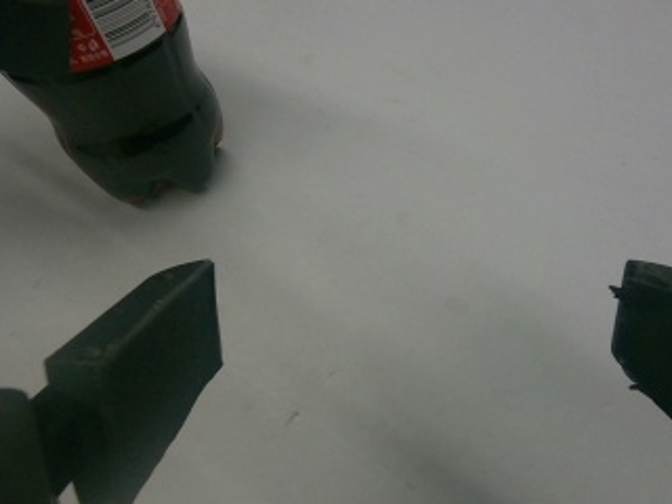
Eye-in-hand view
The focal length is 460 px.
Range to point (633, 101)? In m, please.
0.21 metres.

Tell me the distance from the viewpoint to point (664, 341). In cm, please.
8 centimetres.

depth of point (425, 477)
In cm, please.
13 centimetres.

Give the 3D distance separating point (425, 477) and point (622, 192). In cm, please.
14 centimetres.

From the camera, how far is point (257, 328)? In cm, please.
17 centimetres.

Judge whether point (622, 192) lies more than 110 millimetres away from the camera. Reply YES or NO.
YES.

